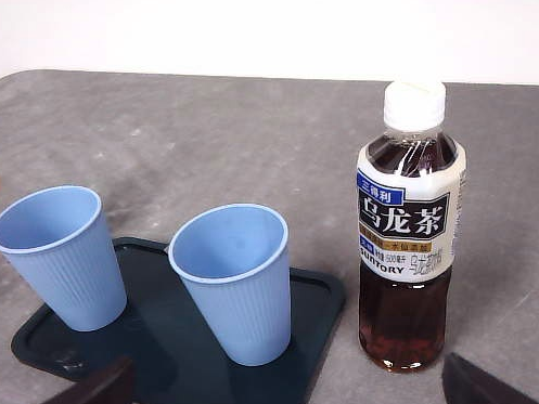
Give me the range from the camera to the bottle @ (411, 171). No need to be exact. About 26 centimetres.
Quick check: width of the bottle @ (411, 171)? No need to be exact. About 6 centimetres.
